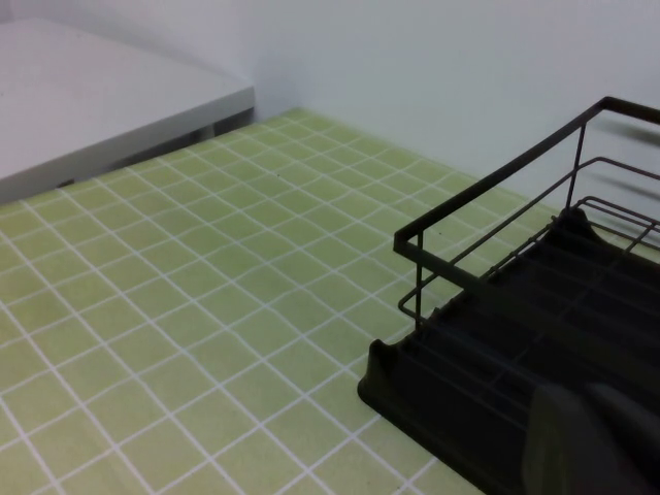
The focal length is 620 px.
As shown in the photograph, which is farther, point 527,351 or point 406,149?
point 406,149

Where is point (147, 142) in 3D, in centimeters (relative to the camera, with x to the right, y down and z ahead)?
(-21.9, -14.4, 76.4)

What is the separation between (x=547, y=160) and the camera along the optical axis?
24.90 inches

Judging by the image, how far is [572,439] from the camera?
0.309 feet

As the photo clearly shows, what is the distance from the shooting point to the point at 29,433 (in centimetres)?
41.7

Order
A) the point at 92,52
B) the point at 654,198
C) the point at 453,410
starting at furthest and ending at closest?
the point at 92,52 > the point at 654,198 > the point at 453,410

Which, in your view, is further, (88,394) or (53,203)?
(53,203)

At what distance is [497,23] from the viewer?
0.583 metres

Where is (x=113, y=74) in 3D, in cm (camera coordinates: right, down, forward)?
(-29.8, -26.0, 87.9)

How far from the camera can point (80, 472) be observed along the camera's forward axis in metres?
0.392

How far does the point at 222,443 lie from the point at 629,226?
1.426ft

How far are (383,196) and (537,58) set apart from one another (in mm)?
191

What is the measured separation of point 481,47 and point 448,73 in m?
0.050

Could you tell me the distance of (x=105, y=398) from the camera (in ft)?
1.440

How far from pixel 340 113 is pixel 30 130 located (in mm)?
370

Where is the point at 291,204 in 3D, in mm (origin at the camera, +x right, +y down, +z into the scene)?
(-37, -57, 631)

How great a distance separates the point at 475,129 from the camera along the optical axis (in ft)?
2.169

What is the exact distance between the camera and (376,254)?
1.859 feet

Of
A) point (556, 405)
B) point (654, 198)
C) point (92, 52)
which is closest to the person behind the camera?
point (556, 405)

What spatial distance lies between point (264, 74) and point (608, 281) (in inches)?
21.36

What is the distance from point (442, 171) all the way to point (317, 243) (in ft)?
0.599

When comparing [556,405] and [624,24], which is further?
[624,24]

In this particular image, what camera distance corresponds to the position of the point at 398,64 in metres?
0.690
